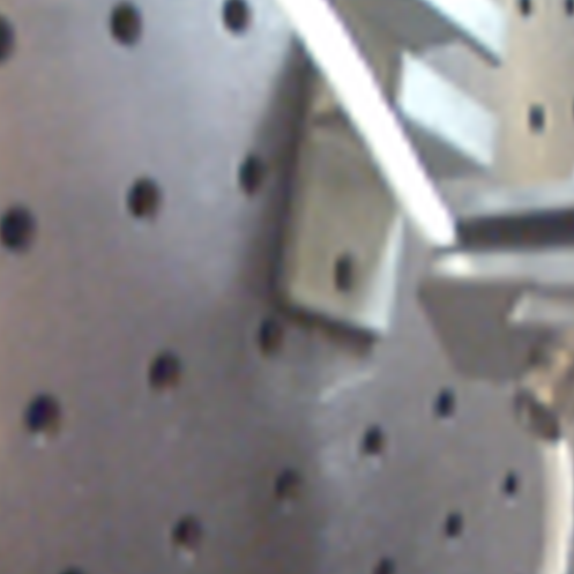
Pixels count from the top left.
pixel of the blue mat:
not in this picture
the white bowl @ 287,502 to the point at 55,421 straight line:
no white bowl in this image
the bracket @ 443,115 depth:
14.7 cm
